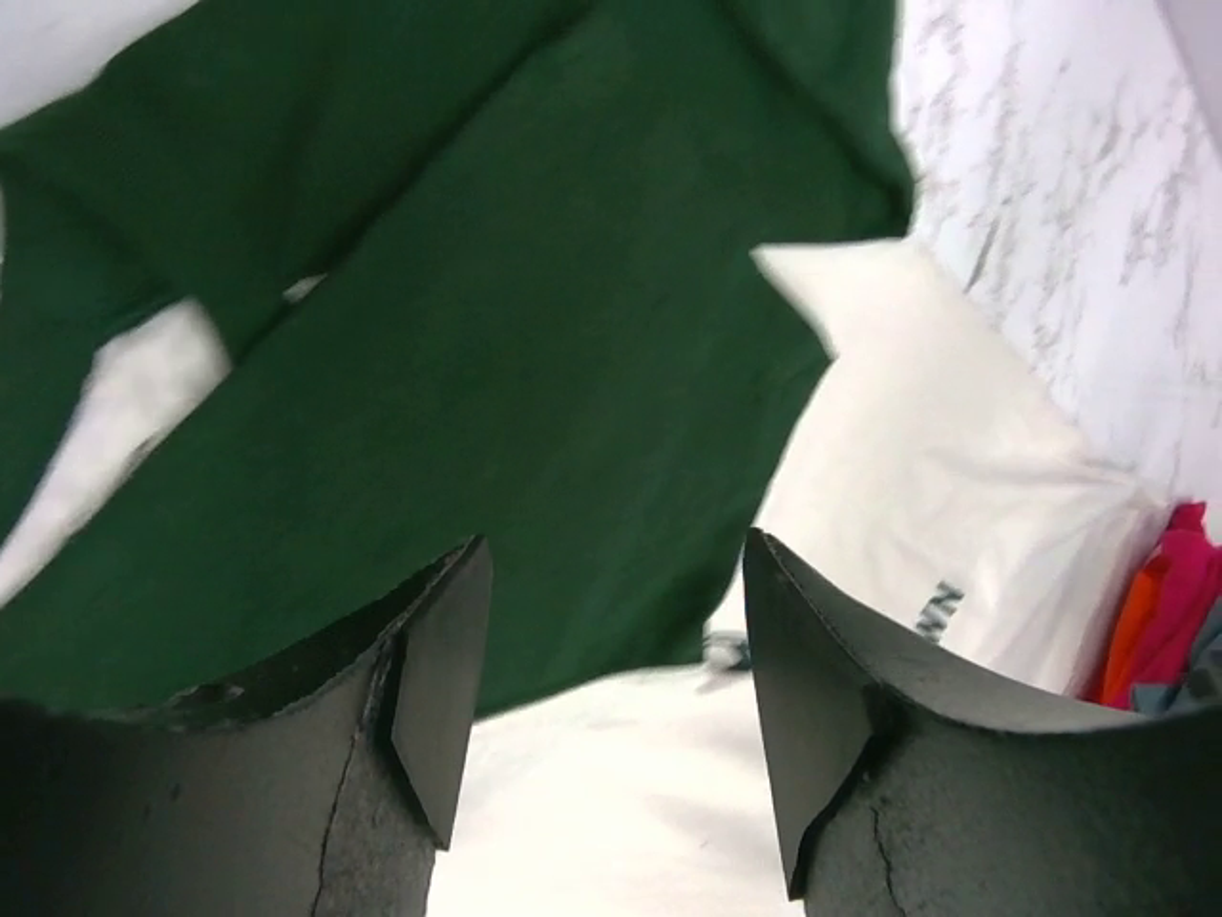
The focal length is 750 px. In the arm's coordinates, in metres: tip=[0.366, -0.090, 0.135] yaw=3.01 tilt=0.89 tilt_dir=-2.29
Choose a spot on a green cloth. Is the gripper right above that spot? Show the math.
Green cloth: at (545, 358)
Spot straight below the gripper: (418, 468)
Offset right in the picture ≈ 0.046 m
Offset up in the picture ≈ 0.034 m
Picture right, in the arm's axes = (cos(yaw), sin(yaw)) = (cos(3.01), sin(3.01)) = (-0.991, 0.131)
Picture up, in the arm's axes = (-sin(yaw), cos(yaw)) = (-0.131, -0.991)
Move = offset right · picture right + offset up · picture up = 0.046 · (-0.991, 0.131) + 0.034 · (-0.131, -0.991) = (-0.050, -0.028) m
Target = tip + move = (0.366, -0.090) + (-0.050, -0.028) = (0.316, -0.118) m
Distance to move = √((-0.050)² + (-0.028)²) = 0.057 m
Lined up (within 0.02 m)? 0.057 ≥ 0.02, so no
